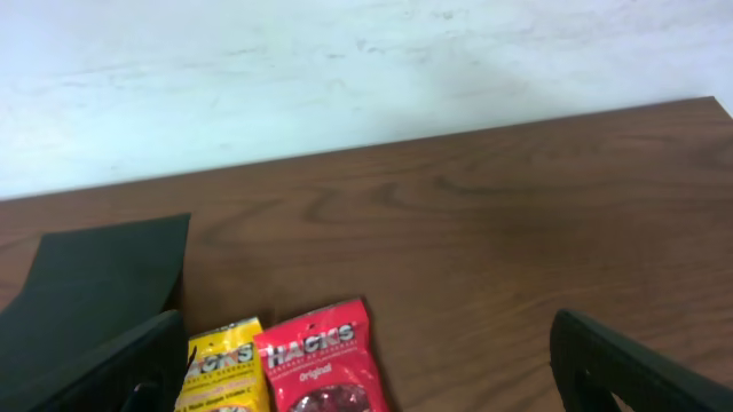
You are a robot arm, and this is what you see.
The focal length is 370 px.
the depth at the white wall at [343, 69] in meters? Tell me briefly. Depth: 0.427m.
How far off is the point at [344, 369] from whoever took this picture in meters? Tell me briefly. Somewhere near 0.344m.
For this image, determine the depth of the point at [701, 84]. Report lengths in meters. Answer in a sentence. I'd say 0.488m.
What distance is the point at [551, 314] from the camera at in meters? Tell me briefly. Roughly 0.378m.
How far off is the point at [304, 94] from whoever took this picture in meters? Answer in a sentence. It's about 0.449m away.
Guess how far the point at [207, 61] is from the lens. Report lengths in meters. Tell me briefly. Somewhere near 0.404m.
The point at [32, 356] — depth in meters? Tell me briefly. Estimated at 0.363m.
